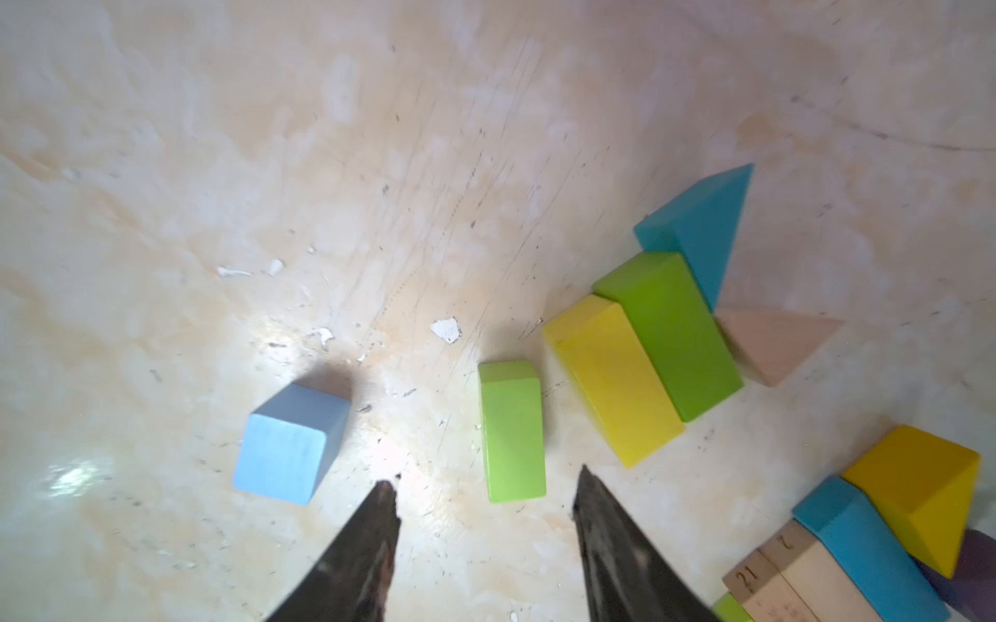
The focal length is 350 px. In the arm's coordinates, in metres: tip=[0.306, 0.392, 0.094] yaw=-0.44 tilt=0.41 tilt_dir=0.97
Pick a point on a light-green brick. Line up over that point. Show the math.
Light-green brick: pixel (511, 429)
Where the gripper would land: (480, 422)
Offset right in the picture ≈ 0.014 m
Offset up in the picture ≈ -0.003 m
Picture right, in the arm's axes = (cos(yaw), sin(yaw)) = (cos(-0.44), sin(-0.44)) = (0.905, -0.426)
Picture up, in the arm's axes = (-sin(yaw), cos(yaw)) = (0.426, 0.905)
Move = offset right * picture right + offset up * picture up = 0.014 * (0.905, -0.426) + (-0.003) * (0.426, 0.905) = (0.011, -0.009) m
New position = tip + move = (0.306, 0.392) + (0.011, -0.009) = (0.317, 0.383) m
Length of the move = sqrt(0.011^2 + (-0.009)^2) = 0.014 m
Lined up already (within 0.02 m)? 0.014 < 0.02, so yes
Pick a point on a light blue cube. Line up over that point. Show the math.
Light blue cube: pixel (291, 441)
Where the gripper would land: (480, 422)
Offset right in the picture ≈ -0.073 m
Offset up in the picture ≈ -0.003 m
Picture right, in the arm's axes = (cos(yaw), sin(yaw)) = (cos(-0.44), sin(-0.44)) = (0.905, -0.426)
Picture up, in the arm's axes = (-sin(yaw), cos(yaw)) = (0.426, 0.905)
Move = offset right * picture right + offset up * picture up = -0.073 * (0.905, -0.426) + (-0.003) * (0.426, 0.905) = (-0.067, 0.028) m
New position = tip + move = (0.306, 0.392) + (-0.067, 0.028) = (0.239, 0.420) m
Length of the move = sqrt((-0.067)^2 + 0.028^2) = 0.073 m
Lined up already (within 0.02 m)? 0.073 >= 0.02, so no
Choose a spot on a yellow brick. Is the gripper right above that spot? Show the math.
Yellow brick: pixel (610, 376)
Where the gripper would land: (480, 422)
Offset right in the picture ≈ 0.053 m
Offset up in the picture ≈ 0.019 m
Picture right, in the arm's axes = (cos(yaw), sin(yaw)) = (cos(-0.44), sin(-0.44)) = (0.905, -0.426)
Picture up, in the arm's axes = (-sin(yaw), cos(yaw)) = (0.426, 0.905)
Move = offset right * picture right + offset up * picture up = 0.053 * (0.905, -0.426) + 0.019 * (0.426, 0.905) = (0.056, -0.005) m
New position = tip + move = (0.306, 0.392) + (0.056, -0.005) = (0.362, 0.387) m
Length of the move = sqrt(0.056^2 + (-0.005)^2) = 0.056 m
Lined up (within 0.02 m)? 0.056 >= 0.02, so no
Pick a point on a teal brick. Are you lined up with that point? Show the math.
Teal brick: pixel (862, 549)
Where the gripper would land: (480, 422)
Offset right in the picture ≈ 0.193 m
Offset up in the picture ≈ -0.069 m
Picture right, in the arm's axes = (cos(yaw), sin(yaw)) = (cos(-0.44), sin(-0.44)) = (0.905, -0.426)
Picture up, in the arm's axes = (-sin(yaw), cos(yaw)) = (0.426, 0.905)
Move = offset right * picture right + offset up * picture up = 0.193 * (0.905, -0.426) + (-0.069) * (0.426, 0.905) = (0.145, -0.145) m
New position = tip + move = (0.306, 0.392) + (0.145, -0.145) = (0.451, 0.247) m
Length of the move = sqrt(0.145^2 + (-0.145)^2) = 0.205 m
Lined up (within 0.02 m)? 0.205 >= 0.02, so no
